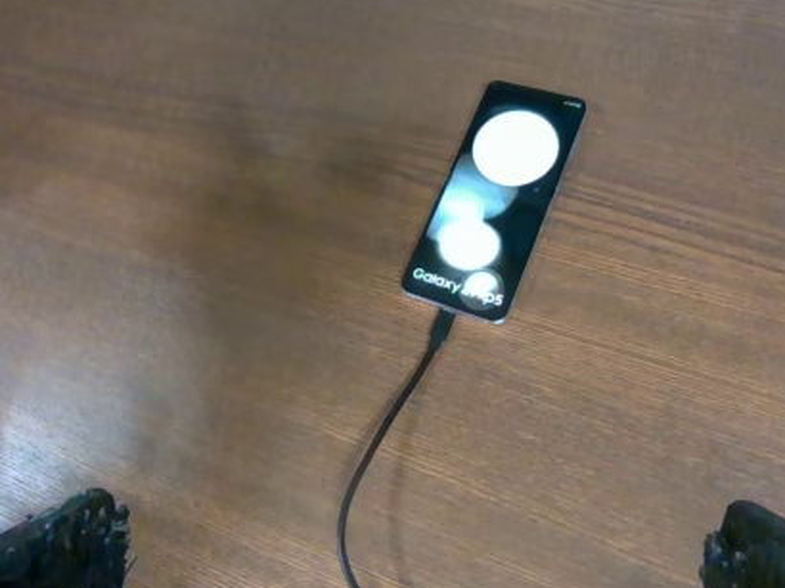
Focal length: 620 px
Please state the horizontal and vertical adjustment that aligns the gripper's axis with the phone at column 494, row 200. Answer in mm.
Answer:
44 mm right / 39 mm down
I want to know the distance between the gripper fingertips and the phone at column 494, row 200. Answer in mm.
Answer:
332 mm
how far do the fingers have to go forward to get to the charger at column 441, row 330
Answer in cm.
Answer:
27.2 cm
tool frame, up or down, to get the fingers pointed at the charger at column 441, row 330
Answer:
down
